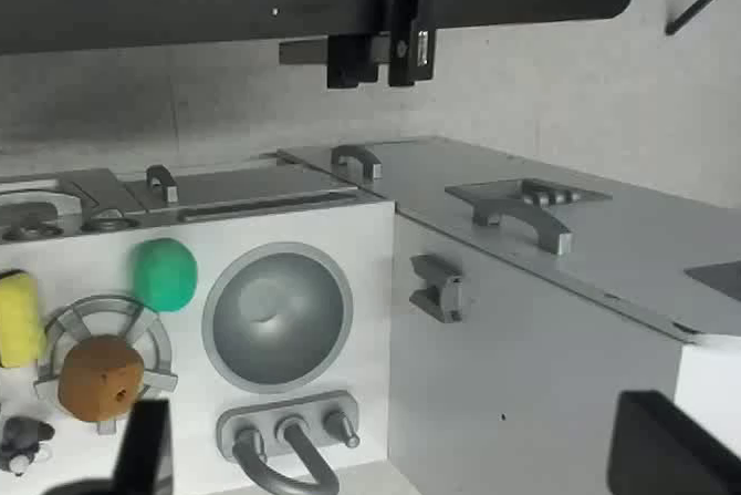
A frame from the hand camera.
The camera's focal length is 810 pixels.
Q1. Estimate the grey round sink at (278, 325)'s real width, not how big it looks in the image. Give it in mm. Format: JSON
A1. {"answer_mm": 161}

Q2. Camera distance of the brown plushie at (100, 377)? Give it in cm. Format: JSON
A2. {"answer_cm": 75.2}

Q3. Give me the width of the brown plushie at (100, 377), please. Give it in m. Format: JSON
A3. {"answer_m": 0.081}

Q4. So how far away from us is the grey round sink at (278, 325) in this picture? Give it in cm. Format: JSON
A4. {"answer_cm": 86.0}

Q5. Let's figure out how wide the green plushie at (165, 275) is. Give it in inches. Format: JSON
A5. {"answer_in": 2.5}

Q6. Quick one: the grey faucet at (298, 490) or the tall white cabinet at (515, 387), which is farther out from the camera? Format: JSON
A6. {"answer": "grey faucet"}

